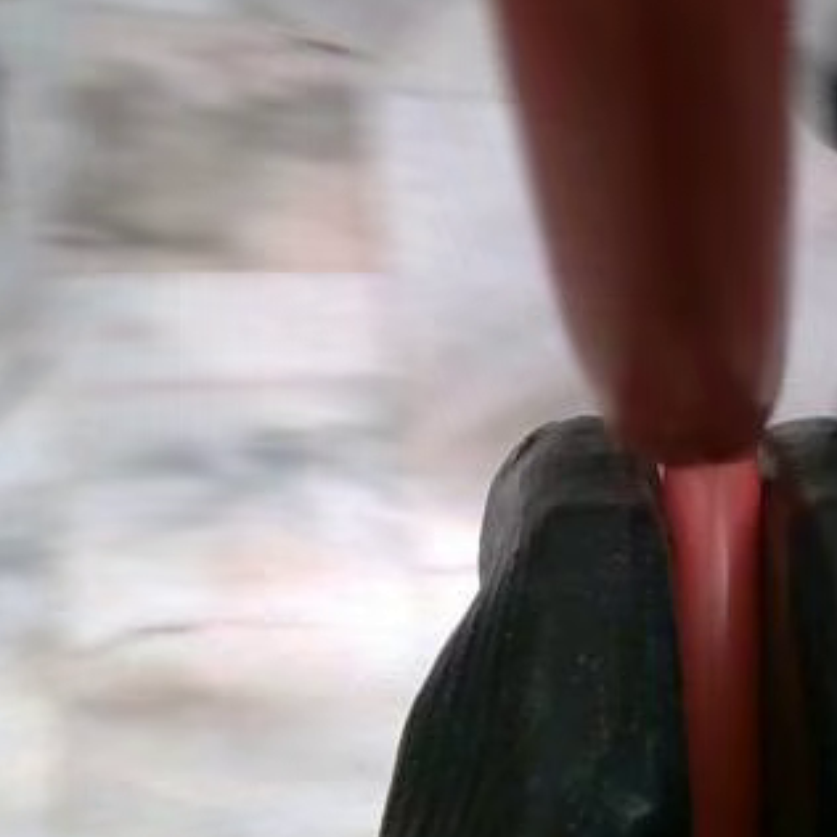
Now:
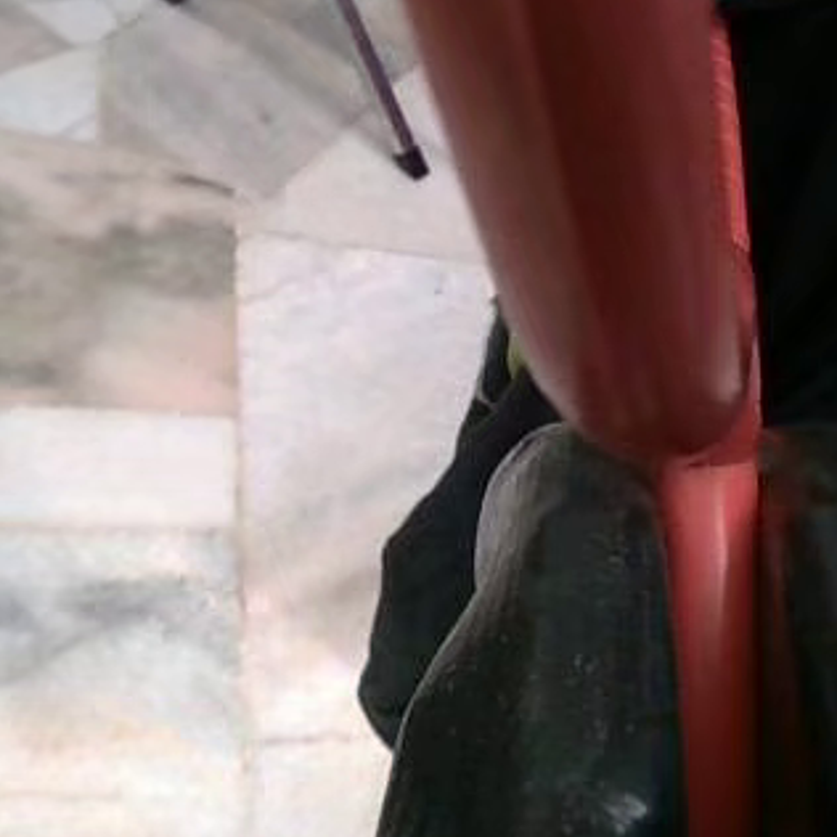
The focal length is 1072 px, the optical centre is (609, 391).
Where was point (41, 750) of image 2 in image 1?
[234, 583]
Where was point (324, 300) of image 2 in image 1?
[456, 153]
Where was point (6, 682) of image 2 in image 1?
[199, 524]
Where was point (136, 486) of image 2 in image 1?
[295, 341]
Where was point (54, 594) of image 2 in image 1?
[233, 444]
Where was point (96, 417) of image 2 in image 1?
[252, 279]
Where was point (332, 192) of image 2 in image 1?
[455, 45]
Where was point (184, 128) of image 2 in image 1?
out of view
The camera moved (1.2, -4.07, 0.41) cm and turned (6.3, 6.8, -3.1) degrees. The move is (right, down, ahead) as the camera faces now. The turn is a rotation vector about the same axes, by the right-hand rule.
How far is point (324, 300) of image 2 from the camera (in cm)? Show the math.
Same point in image 1: (456, 153)
Lens distortion: small
With the camera's turn undone = (456, 153) rotated by (-6.3, -6.8, 3.1) degrees = (338, 259)
Shift in y = 259 − 300 = -41 px
Pixels from centre = 259 − 391 = -132 px
Depth = (focal length × move down − pixels from centre × move ahead) ÷ shift = (1072 × (-4.07) − (-132) × 0.41) ÷ (-41) = (-4363.04 − (-54.12)) ÷ (-41) = -4308.92 ÷ (-41) = 105.1 cm
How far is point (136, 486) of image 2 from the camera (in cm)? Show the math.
Same point in image 1: (295, 341)
Lens distortion: small
With the camera's turn undone = (295, 341) rotated by (-6.3, -6.8, 3.1) degrees = (151, 438)
Shift in y = 438 − 486 = -48 px
Pixels from centre = 438 − 391 = 47 px
Depth = (focal length × move down − pixels from centre × move ahead) ÷ shift = (1072 × (-4.07) − 47 × 0.41) ÷ (-48) = (-4363.04 − 19.27) ÷ (-48) = -4382.31 ÷ (-48) = 91.3 cm
